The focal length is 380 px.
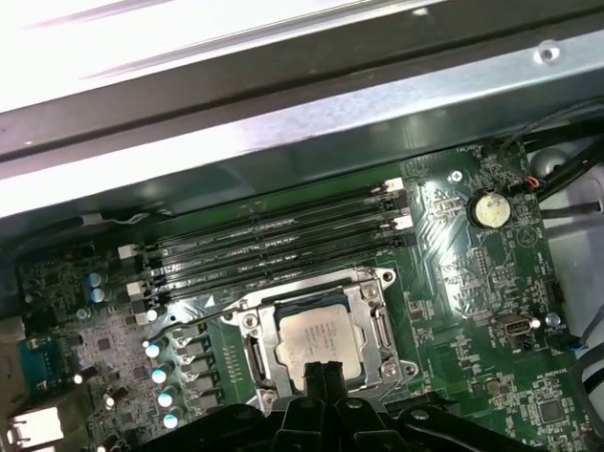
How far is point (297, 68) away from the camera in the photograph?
0.07 metres

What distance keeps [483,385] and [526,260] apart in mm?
78

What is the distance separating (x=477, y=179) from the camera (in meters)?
0.22

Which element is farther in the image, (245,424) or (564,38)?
(245,424)

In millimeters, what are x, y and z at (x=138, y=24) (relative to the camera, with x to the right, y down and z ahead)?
(-101, -124, 232)

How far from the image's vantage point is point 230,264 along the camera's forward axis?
0.22 meters

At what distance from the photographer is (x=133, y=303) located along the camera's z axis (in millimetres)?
202

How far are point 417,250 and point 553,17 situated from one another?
16.2 centimetres

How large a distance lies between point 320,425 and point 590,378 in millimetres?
220

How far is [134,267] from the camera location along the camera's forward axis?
0.667 ft

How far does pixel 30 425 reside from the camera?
190 millimetres

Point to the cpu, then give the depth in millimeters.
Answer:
[318,342], 213 millimeters

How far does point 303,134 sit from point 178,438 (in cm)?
8.0

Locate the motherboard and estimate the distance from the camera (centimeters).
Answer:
[474,312], 22.1 centimeters

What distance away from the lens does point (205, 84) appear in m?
0.07

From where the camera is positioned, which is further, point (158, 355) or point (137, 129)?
point (158, 355)

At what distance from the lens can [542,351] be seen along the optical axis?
221 mm

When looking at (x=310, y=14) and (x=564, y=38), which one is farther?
(x=310, y=14)

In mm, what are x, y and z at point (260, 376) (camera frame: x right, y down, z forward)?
(-24, 88, 219)
